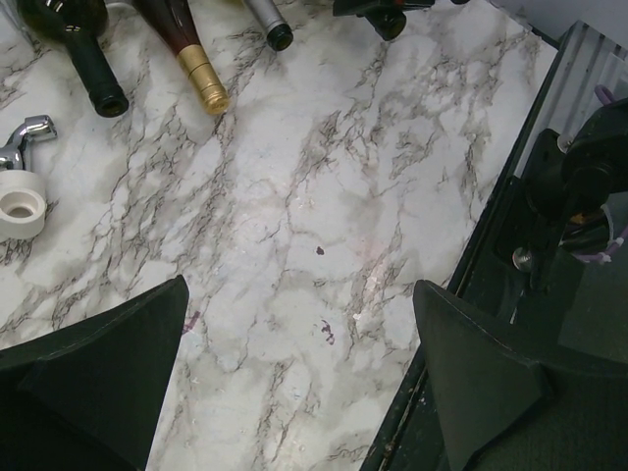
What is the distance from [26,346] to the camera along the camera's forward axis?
84mm

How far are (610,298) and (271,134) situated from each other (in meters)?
0.448

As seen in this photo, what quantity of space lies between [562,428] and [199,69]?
15.83 inches

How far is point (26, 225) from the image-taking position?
306 mm

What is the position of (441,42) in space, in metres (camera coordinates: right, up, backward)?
(0.165, 0.264, -0.510)

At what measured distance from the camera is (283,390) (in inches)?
14.23

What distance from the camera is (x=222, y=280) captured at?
375mm

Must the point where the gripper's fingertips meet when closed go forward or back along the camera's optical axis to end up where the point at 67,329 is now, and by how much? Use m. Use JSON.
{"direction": "back", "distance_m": 0.054}

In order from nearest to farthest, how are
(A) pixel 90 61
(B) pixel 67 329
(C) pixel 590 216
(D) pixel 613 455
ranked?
(D) pixel 613 455, (B) pixel 67 329, (A) pixel 90 61, (C) pixel 590 216

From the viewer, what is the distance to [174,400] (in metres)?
0.340

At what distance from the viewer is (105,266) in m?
0.355

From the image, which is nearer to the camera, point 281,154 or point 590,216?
point 281,154

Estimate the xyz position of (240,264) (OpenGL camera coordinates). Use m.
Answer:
(-0.076, -0.024, -0.382)

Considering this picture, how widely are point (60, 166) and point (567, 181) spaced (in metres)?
0.511

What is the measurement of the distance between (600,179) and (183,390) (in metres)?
0.439

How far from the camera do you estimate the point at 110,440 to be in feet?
0.311

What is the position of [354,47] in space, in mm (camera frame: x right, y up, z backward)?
(47, 241, -477)

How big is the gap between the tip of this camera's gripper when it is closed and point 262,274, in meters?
0.240

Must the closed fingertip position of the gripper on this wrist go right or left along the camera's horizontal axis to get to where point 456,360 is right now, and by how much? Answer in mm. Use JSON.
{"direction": "right", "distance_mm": 45}

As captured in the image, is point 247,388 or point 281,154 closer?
point 247,388

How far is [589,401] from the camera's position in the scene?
0.054 m

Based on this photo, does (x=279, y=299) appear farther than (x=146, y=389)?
Yes

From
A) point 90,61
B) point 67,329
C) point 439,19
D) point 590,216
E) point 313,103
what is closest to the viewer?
point 67,329

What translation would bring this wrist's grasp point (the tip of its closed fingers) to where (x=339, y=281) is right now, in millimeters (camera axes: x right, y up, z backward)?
(29, -23, -249)

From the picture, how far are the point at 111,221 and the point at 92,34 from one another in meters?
0.173

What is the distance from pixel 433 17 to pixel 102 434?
59.0 cm

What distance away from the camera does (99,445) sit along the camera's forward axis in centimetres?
9.0
